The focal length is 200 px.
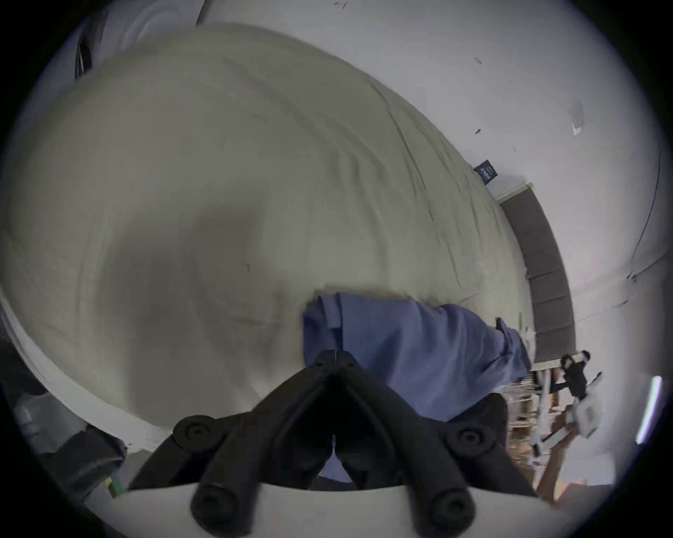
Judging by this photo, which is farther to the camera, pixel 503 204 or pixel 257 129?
pixel 503 204

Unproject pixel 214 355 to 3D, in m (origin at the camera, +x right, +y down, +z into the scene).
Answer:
(-0.074, 0.051, 0.098)

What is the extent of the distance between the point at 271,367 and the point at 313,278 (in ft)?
0.235

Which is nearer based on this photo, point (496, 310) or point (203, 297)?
point (203, 297)

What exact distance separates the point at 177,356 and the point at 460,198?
1.933 feet

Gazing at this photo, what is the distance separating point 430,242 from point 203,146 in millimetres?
296

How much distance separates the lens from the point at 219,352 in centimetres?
10.1

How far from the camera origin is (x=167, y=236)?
10.0 centimetres

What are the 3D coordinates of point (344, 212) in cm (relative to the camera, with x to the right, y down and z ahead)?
(0.8, -5.6, 18.7)

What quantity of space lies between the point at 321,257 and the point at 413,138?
43.1 centimetres

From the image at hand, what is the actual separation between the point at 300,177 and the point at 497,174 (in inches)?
59.66

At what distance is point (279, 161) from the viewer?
0.539 ft

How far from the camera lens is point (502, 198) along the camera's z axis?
3.563 feet

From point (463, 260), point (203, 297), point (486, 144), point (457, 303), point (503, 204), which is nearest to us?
point (203, 297)

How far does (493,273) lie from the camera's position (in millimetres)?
439

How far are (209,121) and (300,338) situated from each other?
0.222 metres

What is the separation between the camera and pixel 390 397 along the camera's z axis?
0.064m

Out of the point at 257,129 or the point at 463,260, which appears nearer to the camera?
the point at 257,129

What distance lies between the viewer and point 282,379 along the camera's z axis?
0.117 metres

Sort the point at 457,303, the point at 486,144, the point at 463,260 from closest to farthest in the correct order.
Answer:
the point at 457,303 → the point at 463,260 → the point at 486,144

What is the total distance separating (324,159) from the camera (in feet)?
0.642

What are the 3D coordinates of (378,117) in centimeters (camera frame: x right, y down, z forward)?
(8.5, -31.3, 32.5)

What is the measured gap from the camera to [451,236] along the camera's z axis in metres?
0.316
